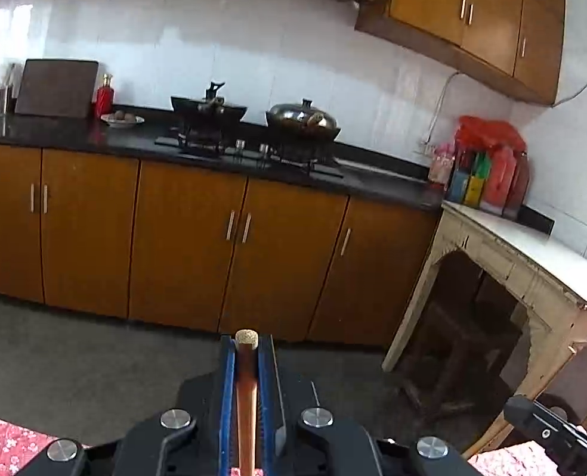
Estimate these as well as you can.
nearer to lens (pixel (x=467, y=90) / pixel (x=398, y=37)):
Pixel (x=398, y=37)
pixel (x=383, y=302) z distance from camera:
5.2 ft
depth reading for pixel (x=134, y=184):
3.9 ft
